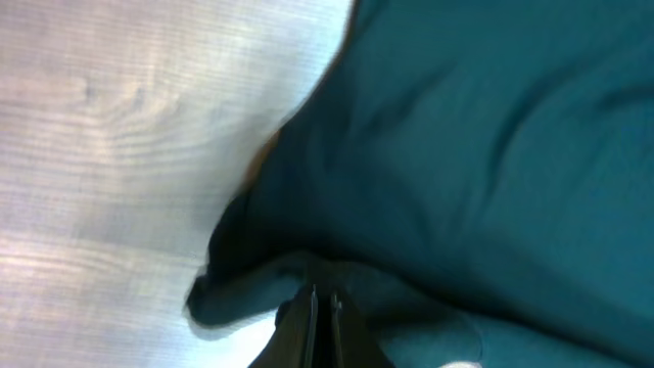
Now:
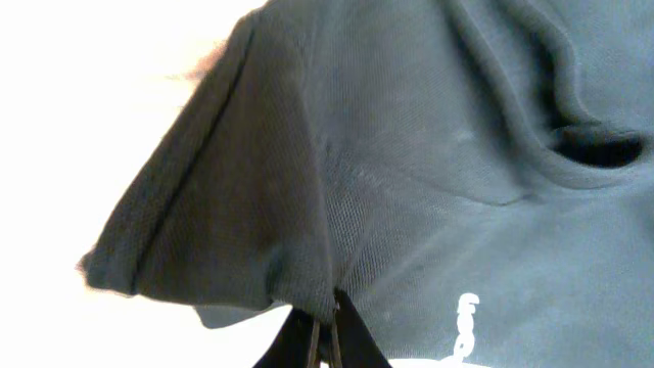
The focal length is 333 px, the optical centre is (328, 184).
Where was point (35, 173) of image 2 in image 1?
[154, 210]
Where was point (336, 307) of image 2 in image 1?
on the gripper
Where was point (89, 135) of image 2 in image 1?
[178, 189]
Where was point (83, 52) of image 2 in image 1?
[173, 150]
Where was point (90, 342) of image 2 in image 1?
[183, 298]
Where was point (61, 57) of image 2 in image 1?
[164, 153]
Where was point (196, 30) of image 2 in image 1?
[226, 132]
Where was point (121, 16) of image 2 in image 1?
[190, 130]
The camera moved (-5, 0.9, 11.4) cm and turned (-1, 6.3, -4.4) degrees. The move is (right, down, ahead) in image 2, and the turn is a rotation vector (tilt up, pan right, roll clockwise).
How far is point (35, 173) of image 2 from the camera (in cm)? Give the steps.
Match in image 1: (154, 210)
Lens distortion: small
Corrected for the turn = (154, 210) rotated by (1, -6.3, 4.4) degrees = (103, 190)
Shift in x = 103 − 35 = 68 px
Pixels from centre = 103 − 328 = -225 px
Depth = (focal length × move right − pixels from centre × move ahead) / shift = (333 × (-5) − (-225) × 11.4) / 68 = (-1665 − (-2565)) / 68 = 900 / 68 = 13.2 cm
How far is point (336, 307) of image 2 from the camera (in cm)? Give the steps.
Match in image 1: it moves with the camera, so can't triangulate
Depth ≈ 7.8 cm
